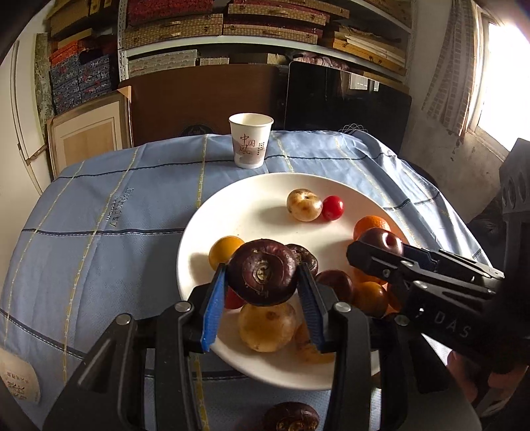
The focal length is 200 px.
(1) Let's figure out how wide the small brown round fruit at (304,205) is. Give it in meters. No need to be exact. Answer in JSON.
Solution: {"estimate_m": 0.04}
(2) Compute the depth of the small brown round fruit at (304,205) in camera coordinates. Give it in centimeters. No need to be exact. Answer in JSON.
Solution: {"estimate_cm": 23}
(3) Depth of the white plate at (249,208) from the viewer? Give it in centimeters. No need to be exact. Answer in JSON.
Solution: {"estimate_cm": 25}
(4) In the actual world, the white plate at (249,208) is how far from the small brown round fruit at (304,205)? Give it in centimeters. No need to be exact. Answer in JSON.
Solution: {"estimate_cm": 7}
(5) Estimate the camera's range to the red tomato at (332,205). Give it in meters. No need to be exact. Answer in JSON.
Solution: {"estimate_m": 0.24}
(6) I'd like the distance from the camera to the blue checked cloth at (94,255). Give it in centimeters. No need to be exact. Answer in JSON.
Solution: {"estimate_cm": 19}
